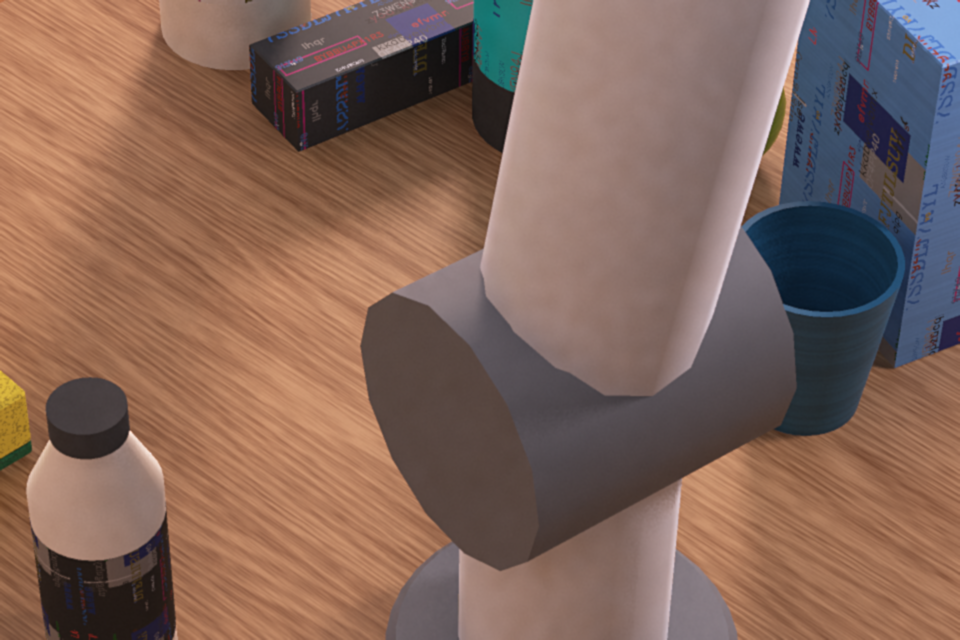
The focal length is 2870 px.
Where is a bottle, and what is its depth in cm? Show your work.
Pixel: (99, 522)
Opposite edges: (30, 517), (165, 505)
Size in pixels = √((165 - 30)² + (517 - 505)²) = 136 px
Physical size ≈ 5.1 cm
Distance from the camera = focal length · physical size / size in pixels = 2870 · 5.1 / 136 = 107.6 cm
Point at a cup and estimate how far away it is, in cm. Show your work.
Pixel: (829, 277)
Opposite edges: (816, 201), (851, 417)
Size in pixels = √((851 - 816)² + (417 - 201)²) = 219 px
Physical size ≈ 9.6 cm
Distance from the camera = focal length · physical size / size in pixels = 2870 · 9.6 / 219 = 125.8 cm
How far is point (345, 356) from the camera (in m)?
1.27
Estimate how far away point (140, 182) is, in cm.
136.0
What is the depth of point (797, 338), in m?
1.19
